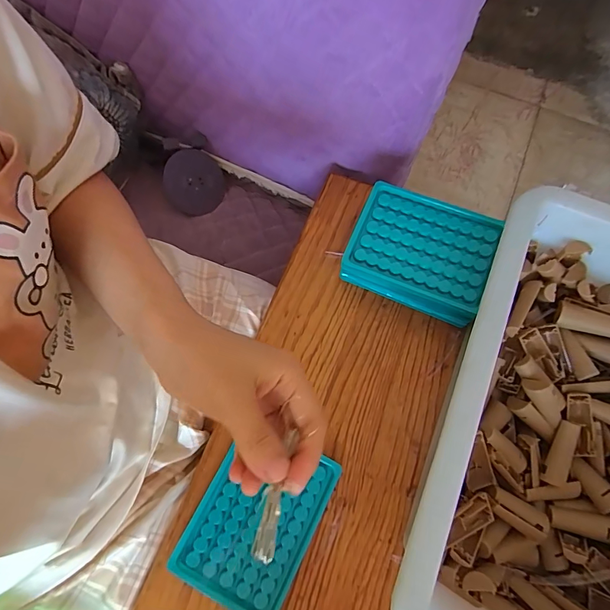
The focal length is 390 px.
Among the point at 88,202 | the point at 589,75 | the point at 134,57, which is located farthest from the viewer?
the point at 589,75

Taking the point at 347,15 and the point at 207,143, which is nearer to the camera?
the point at 347,15

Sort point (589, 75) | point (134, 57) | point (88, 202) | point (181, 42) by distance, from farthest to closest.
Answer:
point (589, 75), point (134, 57), point (181, 42), point (88, 202)

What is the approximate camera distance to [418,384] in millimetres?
364

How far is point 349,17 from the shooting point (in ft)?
1.043

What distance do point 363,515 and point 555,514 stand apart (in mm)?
148

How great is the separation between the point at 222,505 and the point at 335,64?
402 millimetres

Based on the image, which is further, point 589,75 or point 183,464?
point 589,75

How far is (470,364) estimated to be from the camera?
24.4 cm

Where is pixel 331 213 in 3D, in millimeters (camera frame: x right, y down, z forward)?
(28, -98, 417)

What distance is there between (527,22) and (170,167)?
1.263 meters

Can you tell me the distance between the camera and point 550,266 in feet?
0.997

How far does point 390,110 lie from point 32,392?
14.52 inches

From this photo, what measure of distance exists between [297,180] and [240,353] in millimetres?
344

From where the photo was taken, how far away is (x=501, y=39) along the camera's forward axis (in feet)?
3.869

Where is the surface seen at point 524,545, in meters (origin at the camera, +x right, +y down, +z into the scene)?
(0.166, 0.182, 0.292)

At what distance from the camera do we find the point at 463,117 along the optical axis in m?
1.099

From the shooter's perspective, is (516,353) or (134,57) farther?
(134,57)

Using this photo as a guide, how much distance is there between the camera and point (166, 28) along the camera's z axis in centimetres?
39.0

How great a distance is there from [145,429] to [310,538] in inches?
6.64

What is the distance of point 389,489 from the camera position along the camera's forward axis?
33.5 cm

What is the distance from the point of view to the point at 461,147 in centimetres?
105.2

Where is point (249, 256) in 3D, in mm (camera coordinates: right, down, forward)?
(-72, -64, 505)
